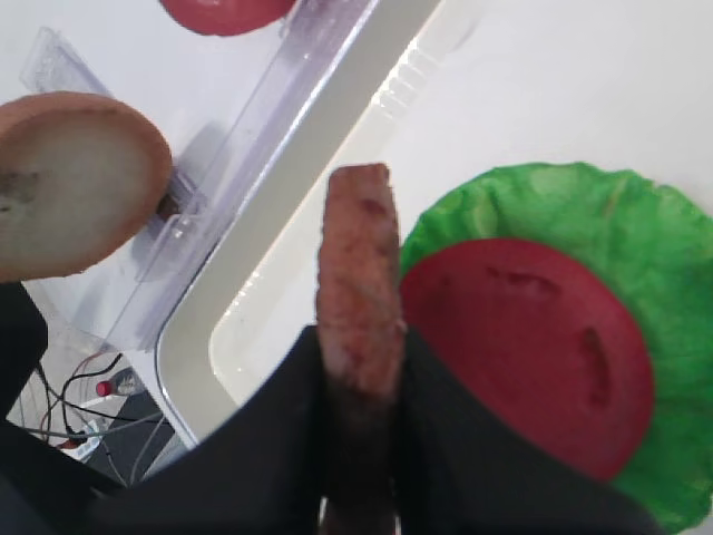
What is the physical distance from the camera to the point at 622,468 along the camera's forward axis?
0.519 feet

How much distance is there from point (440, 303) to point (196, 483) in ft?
0.40

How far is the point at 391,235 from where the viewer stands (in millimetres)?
99

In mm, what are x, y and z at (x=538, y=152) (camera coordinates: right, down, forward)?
(63, -35, 192)

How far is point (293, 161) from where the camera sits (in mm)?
226

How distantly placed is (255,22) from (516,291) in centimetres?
15.2

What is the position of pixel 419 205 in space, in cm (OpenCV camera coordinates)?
(2.4, -1.8, 21.6)

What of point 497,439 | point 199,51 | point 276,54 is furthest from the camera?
point 199,51

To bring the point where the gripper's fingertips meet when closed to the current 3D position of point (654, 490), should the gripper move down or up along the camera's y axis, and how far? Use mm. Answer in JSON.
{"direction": "down", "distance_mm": 43}

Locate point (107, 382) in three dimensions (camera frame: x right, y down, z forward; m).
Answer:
(-0.647, 0.340, 1.407)

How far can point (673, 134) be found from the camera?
17.0cm

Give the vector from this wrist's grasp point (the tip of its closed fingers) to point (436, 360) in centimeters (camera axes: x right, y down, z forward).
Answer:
(1.5, -0.5, -2.2)

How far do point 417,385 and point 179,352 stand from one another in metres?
0.20

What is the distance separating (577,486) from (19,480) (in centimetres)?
44.1

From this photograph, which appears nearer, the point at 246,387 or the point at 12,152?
the point at 12,152

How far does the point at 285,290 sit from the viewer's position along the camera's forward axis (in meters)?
0.25

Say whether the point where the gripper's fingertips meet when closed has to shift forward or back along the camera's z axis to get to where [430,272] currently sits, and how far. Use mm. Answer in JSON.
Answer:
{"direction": "forward", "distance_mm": 58}

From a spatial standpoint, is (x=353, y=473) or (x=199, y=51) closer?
(x=353, y=473)

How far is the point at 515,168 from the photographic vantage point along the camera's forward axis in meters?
0.17

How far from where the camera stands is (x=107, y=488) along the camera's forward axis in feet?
1.44

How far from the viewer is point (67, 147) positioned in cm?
21.8

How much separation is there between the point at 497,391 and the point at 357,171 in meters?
0.09

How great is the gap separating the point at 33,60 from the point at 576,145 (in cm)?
32.7

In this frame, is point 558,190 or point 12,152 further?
point 12,152

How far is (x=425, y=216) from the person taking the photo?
190 millimetres

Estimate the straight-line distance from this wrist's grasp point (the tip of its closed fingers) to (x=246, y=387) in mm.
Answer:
160

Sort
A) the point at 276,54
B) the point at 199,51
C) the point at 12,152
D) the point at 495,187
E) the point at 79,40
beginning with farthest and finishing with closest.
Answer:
1. the point at 79,40
2. the point at 199,51
3. the point at 276,54
4. the point at 12,152
5. the point at 495,187
